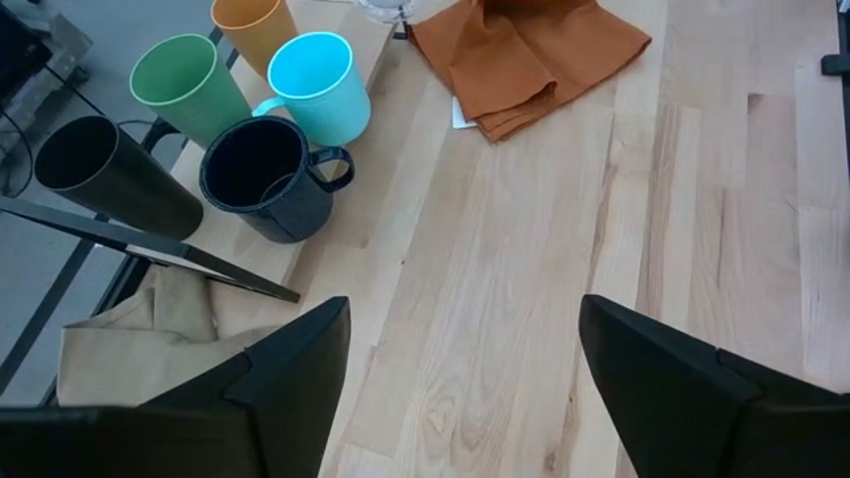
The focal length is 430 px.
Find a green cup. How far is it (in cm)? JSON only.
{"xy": [166, 77], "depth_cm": 42.1}
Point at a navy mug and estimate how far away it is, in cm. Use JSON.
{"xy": [263, 183], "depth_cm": 45.2}
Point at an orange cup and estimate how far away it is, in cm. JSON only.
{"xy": [253, 25], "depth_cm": 43.5}
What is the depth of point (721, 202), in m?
0.444
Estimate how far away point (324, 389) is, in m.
0.086
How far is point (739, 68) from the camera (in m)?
0.507
